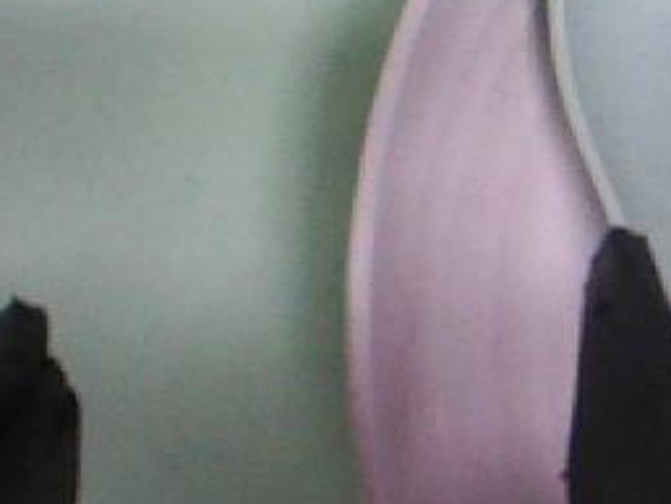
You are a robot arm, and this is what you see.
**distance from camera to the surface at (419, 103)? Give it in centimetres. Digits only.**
17.0

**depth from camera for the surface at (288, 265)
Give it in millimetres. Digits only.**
178

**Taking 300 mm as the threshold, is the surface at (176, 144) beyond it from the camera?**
No.

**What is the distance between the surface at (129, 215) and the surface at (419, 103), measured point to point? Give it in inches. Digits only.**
1.6

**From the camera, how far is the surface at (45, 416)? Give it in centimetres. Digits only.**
11.1

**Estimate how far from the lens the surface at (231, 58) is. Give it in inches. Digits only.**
7.1

